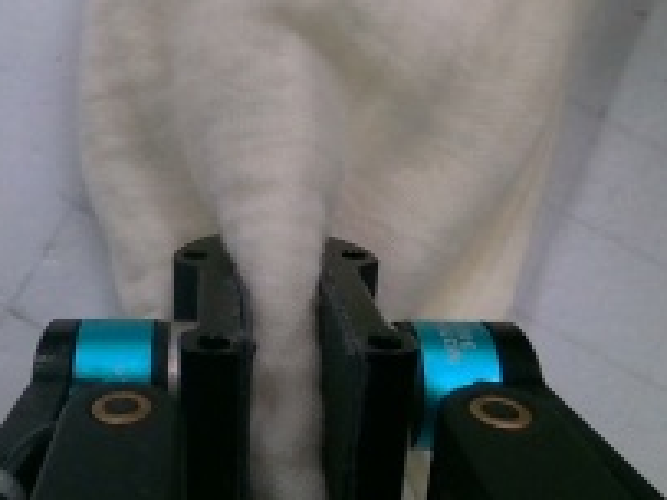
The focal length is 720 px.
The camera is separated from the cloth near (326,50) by 92 mm.
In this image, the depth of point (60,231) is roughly 108 mm.
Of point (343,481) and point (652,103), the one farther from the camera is point (652,103).
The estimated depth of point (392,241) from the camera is 96 mm.
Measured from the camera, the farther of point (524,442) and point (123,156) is point (123,156).
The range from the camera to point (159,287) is 91 mm.
